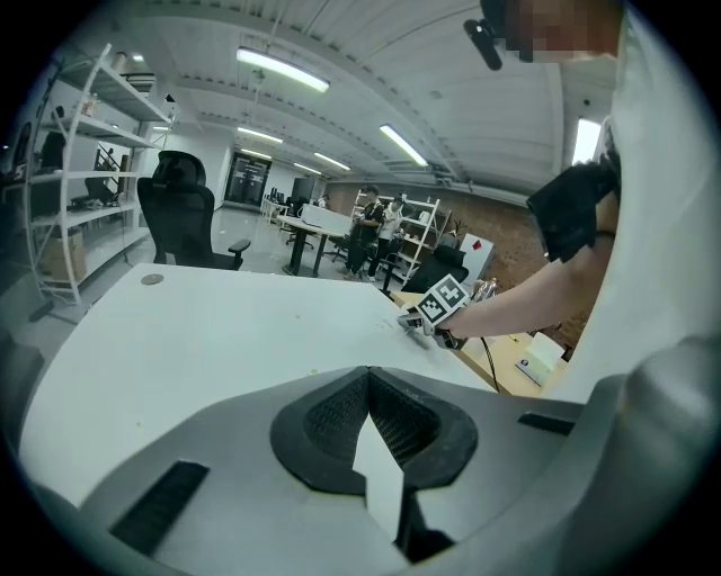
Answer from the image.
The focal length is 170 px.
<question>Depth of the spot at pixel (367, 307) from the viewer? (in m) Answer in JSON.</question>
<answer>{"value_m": 0.52}</answer>
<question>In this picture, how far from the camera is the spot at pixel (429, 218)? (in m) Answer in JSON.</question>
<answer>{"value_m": 3.37}</answer>
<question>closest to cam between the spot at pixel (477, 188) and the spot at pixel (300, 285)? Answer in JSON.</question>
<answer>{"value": "spot at pixel (300, 285)"}</answer>
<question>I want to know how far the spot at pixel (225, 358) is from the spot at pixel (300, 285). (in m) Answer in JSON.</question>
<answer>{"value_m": 0.32}</answer>
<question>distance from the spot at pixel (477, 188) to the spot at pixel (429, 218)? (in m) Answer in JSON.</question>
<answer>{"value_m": 1.18}</answer>
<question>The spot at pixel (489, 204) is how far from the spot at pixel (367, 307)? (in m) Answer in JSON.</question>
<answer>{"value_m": 3.95}</answer>
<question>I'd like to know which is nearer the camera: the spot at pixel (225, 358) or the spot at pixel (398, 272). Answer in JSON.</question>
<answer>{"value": "spot at pixel (225, 358)"}</answer>
